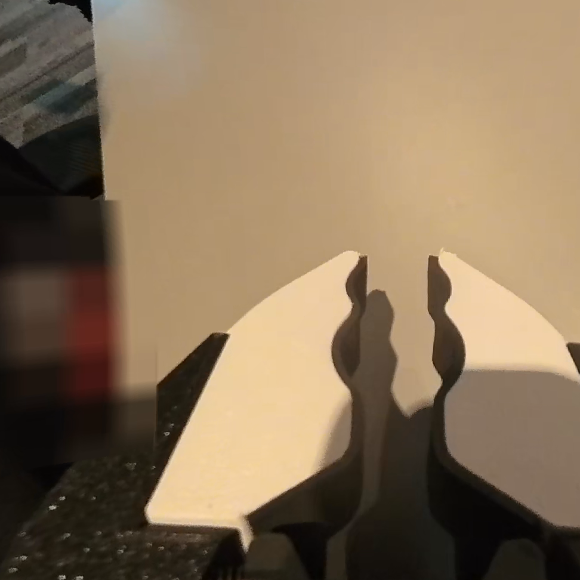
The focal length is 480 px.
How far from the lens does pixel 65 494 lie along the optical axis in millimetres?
73

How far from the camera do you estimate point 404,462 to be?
148 millimetres

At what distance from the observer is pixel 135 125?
0.967ft

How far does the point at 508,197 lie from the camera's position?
0.165 metres

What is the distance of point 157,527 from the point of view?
0.217 ft

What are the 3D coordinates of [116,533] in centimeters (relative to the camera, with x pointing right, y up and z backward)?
(-2.0, -3.0, -6.6)

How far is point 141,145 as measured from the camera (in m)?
0.284

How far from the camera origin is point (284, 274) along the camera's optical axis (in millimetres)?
202

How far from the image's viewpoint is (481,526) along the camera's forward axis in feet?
0.214

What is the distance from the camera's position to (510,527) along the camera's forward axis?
6.0cm
